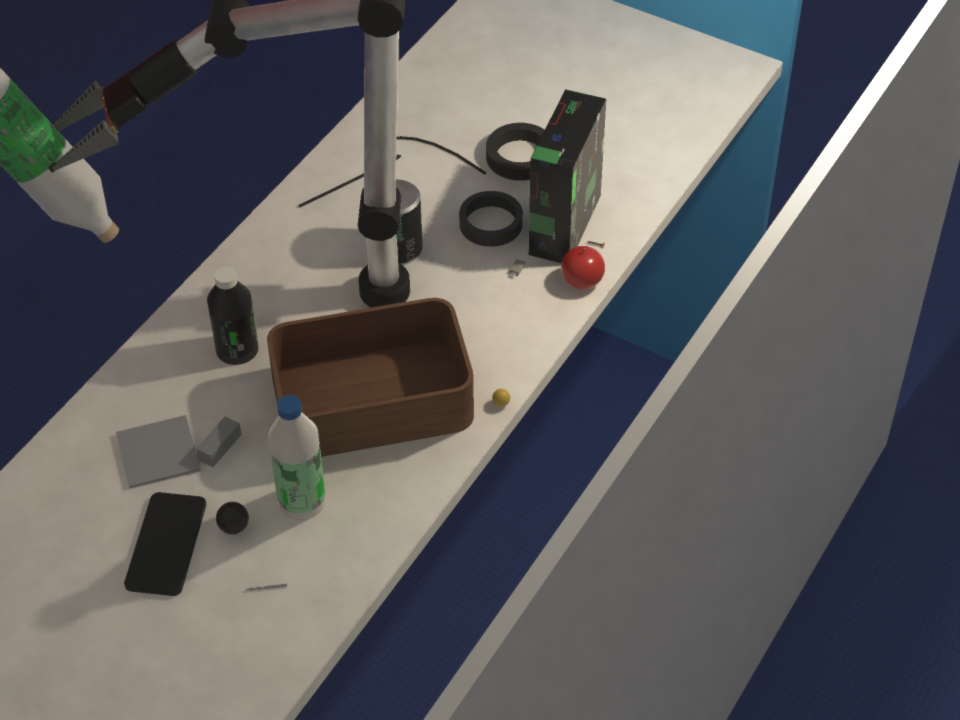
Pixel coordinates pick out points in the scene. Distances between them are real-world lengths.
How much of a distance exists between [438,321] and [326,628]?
49.8cm

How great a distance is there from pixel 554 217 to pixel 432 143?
32.6cm

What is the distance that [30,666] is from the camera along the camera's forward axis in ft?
7.41

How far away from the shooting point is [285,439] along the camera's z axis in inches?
90.13

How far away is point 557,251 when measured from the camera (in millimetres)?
2690

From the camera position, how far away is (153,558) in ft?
7.72

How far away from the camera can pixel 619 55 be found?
9.906 ft

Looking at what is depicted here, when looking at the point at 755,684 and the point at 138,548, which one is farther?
the point at 755,684

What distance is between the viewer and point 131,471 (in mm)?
2449

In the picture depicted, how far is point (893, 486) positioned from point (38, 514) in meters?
1.72

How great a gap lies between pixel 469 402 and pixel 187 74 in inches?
22.76

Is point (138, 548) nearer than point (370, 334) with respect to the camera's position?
Yes

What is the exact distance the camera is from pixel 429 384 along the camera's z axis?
2.55 metres

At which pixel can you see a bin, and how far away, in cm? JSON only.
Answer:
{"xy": [376, 374], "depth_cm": 256.3}

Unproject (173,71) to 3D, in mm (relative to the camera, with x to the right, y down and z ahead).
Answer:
(-407, -384, 2434)

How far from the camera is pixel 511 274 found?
268.5cm

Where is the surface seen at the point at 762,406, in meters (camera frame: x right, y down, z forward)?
(0.367, 0.060, 2.376)

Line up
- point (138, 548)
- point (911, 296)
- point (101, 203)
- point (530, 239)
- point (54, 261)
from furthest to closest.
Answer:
point (54, 261)
point (911, 296)
point (530, 239)
point (101, 203)
point (138, 548)

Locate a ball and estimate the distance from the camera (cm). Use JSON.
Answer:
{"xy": [501, 397], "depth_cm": 250.8}
